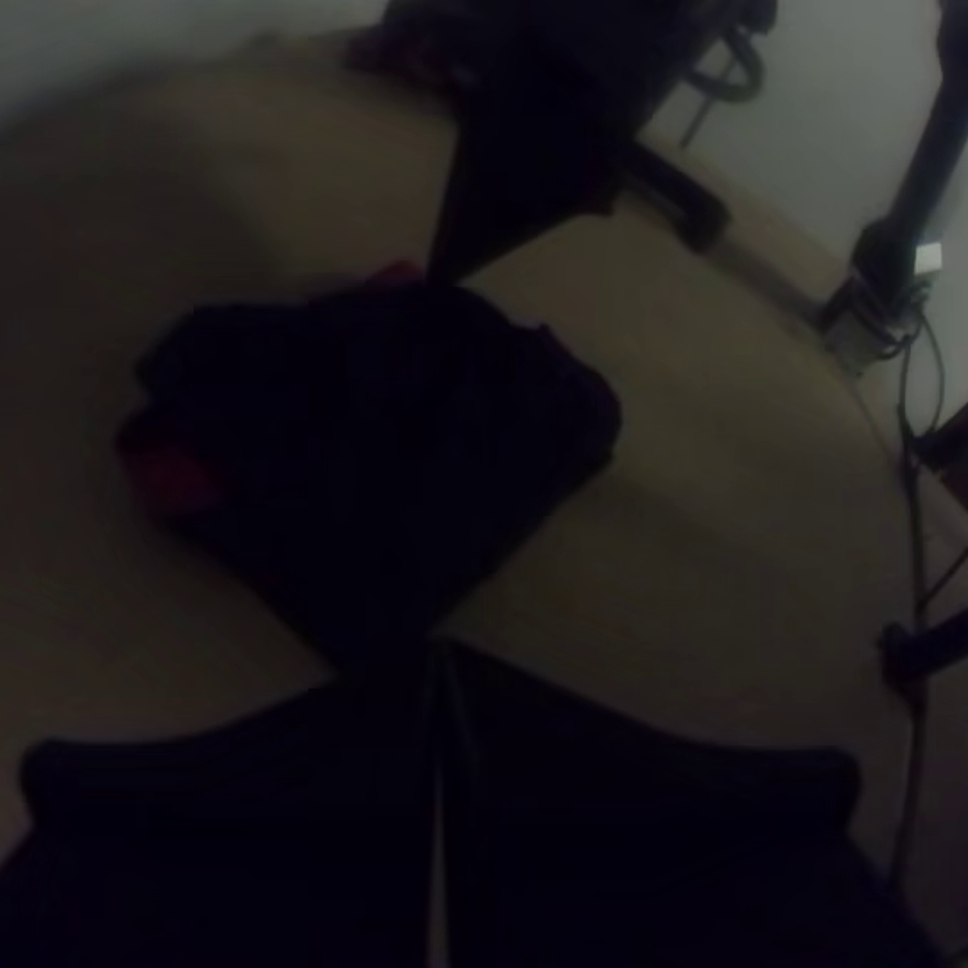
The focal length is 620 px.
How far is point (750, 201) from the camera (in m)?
0.662
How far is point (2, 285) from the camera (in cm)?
26.8
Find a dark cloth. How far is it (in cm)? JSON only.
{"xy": [400, 368], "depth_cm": 29.0}
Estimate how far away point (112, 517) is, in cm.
22.6
